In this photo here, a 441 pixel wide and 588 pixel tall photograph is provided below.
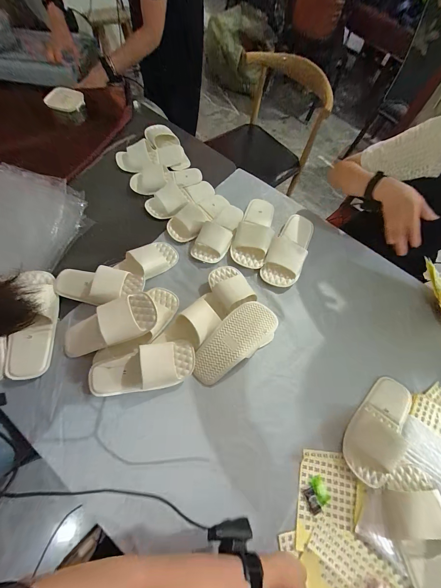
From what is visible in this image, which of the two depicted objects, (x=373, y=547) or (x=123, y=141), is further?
(x=123, y=141)

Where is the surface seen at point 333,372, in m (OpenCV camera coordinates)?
(0.282, 0.194, 0.575)

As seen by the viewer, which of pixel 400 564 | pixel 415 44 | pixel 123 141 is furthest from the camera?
pixel 415 44

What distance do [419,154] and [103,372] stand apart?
2.960ft

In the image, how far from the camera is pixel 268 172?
1346mm

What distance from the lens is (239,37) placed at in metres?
1.82

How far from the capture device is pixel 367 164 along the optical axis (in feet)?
2.08

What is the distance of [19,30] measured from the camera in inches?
31.53

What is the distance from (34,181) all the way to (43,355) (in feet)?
1.61

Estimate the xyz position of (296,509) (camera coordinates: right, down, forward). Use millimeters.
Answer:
(154, 432, 465)

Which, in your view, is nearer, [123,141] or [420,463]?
[420,463]

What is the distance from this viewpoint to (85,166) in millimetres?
791

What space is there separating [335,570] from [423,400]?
1.280ft

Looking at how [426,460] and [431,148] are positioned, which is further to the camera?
[431,148]

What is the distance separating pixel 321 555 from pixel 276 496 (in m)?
0.12

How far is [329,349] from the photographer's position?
599mm

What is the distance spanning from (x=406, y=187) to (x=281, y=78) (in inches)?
65.36

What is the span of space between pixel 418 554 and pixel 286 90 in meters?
2.40

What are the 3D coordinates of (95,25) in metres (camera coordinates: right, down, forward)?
(-0.735, -1.586, 1.365)

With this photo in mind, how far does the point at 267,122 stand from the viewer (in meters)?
1.79

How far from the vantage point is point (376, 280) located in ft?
2.11

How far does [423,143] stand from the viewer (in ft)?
1.80

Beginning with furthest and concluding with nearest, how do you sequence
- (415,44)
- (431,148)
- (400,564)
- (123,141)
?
(415,44)
(123,141)
(431,148)
(400,564)
